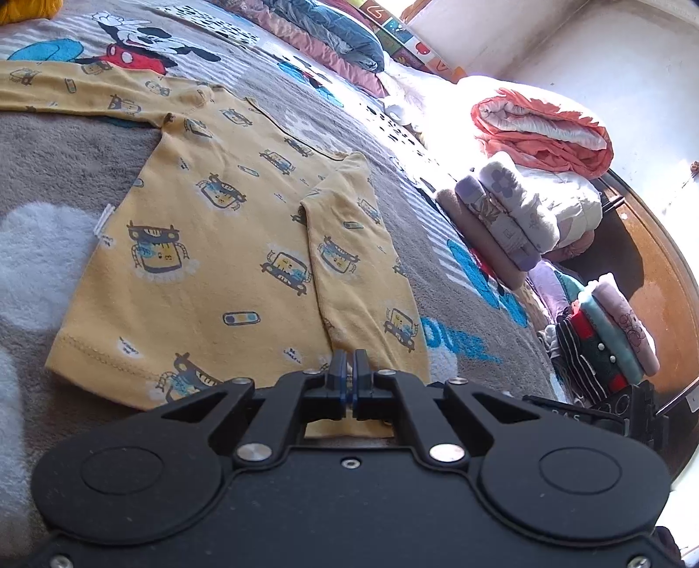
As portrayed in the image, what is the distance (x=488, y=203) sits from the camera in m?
0.543

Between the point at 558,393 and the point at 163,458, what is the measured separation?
21.13 inches

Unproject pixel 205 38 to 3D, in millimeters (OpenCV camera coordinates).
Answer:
(-256, -428, 409)

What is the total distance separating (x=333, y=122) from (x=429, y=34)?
5.045 ft

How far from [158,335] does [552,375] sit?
54.4cm

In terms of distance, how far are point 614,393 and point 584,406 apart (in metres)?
0.063

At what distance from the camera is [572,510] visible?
0.036 meters

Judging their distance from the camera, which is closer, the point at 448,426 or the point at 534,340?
the point at 448,426

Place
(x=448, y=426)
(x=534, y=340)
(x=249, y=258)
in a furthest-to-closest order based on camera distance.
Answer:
(x=534, y=340)
(x=249, y=258)
(x=448, y=426)

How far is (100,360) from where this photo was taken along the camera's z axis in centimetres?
8.9

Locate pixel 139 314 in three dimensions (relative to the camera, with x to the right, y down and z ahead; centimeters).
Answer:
(-8.8, 1.3, 11.4)

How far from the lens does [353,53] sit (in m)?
1.091

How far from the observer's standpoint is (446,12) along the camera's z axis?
1300 millimetres

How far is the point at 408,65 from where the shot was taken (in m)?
1.530

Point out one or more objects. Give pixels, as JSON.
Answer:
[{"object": "grey plush blanket", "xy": [65, 157]}]

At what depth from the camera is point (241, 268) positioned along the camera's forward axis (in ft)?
0.556

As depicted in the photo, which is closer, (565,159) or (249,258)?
(249,258)

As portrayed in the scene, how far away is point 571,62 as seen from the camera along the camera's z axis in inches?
49.07
